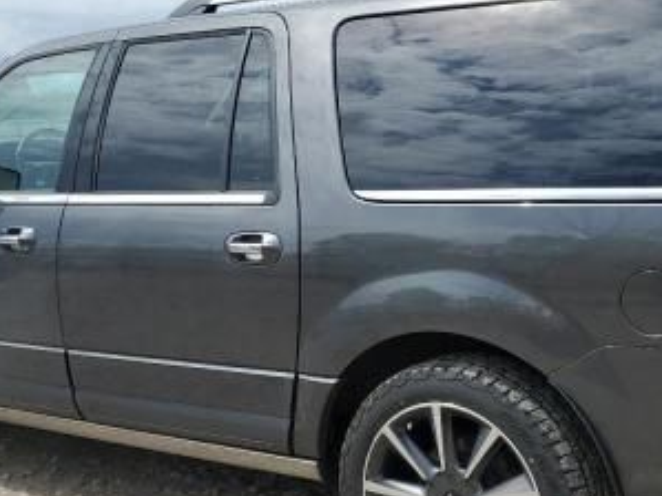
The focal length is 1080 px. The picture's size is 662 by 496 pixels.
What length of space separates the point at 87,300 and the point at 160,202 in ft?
1.55

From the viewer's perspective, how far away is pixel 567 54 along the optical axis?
2.89m

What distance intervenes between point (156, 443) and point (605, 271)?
1.81 m

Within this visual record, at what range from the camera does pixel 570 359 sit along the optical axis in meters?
2.79

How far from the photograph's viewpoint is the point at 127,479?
4570mm

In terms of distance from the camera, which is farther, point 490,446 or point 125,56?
point 125,56

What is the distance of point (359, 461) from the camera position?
3197 millimetres

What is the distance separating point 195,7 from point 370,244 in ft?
4.40

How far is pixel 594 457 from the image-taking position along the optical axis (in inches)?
113

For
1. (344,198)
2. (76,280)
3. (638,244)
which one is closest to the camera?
(638,244)

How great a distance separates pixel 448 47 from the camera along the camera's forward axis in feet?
10.3

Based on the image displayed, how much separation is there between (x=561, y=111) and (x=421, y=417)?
0.95 metres

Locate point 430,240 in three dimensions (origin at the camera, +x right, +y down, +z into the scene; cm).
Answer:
(28, -2, 302)

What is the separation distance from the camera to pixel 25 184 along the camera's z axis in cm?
419

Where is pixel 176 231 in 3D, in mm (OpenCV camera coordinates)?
(-504, -53, 3586)

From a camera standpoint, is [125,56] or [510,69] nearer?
[510,69]

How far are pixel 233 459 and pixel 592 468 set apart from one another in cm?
127

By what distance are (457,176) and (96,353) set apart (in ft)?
5.09

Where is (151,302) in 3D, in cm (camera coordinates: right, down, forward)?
(-60, 18, 367)

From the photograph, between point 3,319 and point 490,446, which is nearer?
point 490,446

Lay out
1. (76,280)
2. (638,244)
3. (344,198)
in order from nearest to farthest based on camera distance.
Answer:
(638,244) < (344,198) < (76,280)

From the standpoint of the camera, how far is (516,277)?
286 cm

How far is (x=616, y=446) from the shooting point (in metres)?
2.78
